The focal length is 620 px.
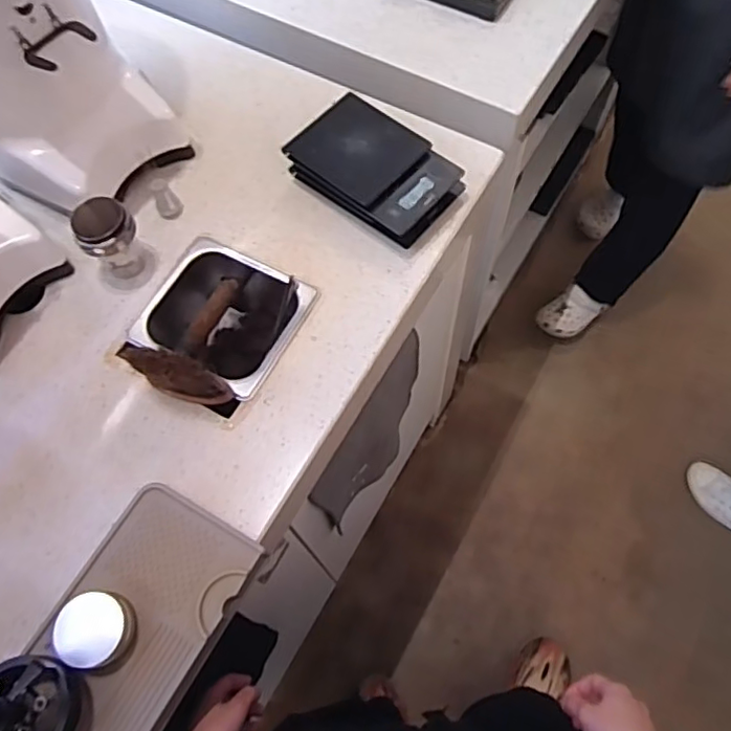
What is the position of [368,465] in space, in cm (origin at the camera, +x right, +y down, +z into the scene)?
(0.4, 14.7, 91.8)

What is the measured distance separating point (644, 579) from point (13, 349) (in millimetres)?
1211

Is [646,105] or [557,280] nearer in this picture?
[646,105]

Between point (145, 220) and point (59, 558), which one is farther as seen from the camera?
point (145, 220)

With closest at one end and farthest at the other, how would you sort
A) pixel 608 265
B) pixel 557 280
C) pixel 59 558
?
pixel 59 558 → pixel 608 265 → pixel 557 280

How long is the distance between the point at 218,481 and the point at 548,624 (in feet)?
3.06

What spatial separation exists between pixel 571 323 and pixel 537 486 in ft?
1.26

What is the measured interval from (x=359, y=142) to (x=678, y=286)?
107.1cm

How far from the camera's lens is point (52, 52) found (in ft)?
2.13

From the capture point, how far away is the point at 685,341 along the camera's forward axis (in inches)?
58.58

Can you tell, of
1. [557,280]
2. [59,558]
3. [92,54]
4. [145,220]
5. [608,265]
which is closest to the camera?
[59,558]

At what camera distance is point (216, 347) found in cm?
78.8

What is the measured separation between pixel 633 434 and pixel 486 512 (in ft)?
1.26

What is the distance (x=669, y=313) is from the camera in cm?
149.3

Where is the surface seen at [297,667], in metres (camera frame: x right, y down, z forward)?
(-0.131, 0.585, 1.209)

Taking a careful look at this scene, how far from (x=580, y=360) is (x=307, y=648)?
2.921 feet

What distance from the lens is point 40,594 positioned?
0.60 m

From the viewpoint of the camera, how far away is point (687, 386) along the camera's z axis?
146.5 cm

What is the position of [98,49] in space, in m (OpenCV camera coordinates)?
(-0.290, -0.344, 0.680)

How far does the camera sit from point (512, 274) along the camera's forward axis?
153.3 centimetres

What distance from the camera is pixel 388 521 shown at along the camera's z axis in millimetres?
1348

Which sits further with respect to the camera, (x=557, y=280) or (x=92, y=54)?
(x=557, y=280)

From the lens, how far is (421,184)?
719 mm
